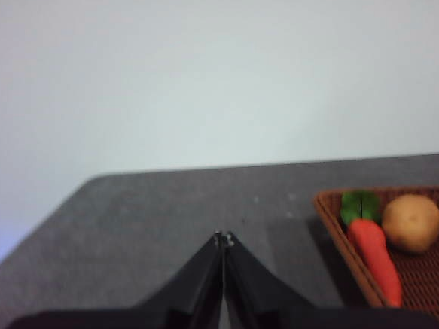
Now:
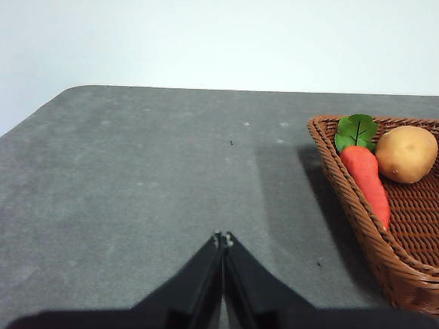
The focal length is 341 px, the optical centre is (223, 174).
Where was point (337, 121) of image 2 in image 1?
[340, 197]
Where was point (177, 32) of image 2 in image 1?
[186, 121]
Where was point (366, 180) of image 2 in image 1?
[373, 255]
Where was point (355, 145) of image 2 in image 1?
[360, 218]
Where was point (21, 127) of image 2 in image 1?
[47, 223]
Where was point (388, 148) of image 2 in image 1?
[393, 220]
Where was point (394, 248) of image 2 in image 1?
out of view
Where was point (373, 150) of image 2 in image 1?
[379, 222]
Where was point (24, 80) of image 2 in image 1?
[49, 175]
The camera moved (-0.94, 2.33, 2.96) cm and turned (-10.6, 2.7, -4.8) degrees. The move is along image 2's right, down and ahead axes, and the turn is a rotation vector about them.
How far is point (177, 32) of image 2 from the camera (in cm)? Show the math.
In image 1: (186, 121)
Lens distortion: small
Corrected for the turn = (186, 121) rotated by (10.6, -2.7, 4.8) degrees = (175, 49)
Shift in y = 49 − 32 = 17 px
Pixels from centre = 49 − 174 = -125 px
Depth = (focal length × move down − pixels from centre × move ahead) ÷ shift = (341 × 2.33 − (-125) × 2.96) ÷ 17 = (794.53 − (-370)) ÷ 17 = 1164.53 ÷ 17 = 68.5 cm
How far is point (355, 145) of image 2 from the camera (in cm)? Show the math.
In image 1: (360, 218)
Lens distortion: small
Corrected for the turn = (360, 218) rotated by (10.6, -2.7, 4.8) degrees = (339, 165)
Shift in y = 165 − 145 = 20 px
Pixels from centre = 165 − 174 = -9 px
Depth = (focal length × move down − pixels from centre × move ahead) ÷ shift = (341 × 2.33 − (-9) × 2.96) ÷ 20 = (794.53 − (-26.64)) ÷ 20 = 821.17 ÷ 20 = 41.1 cm
